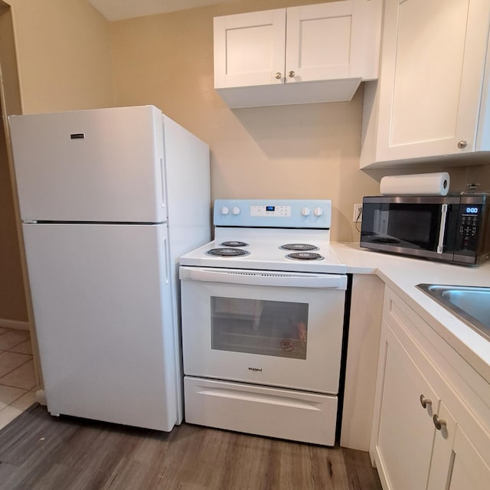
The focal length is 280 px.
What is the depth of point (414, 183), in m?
1.408
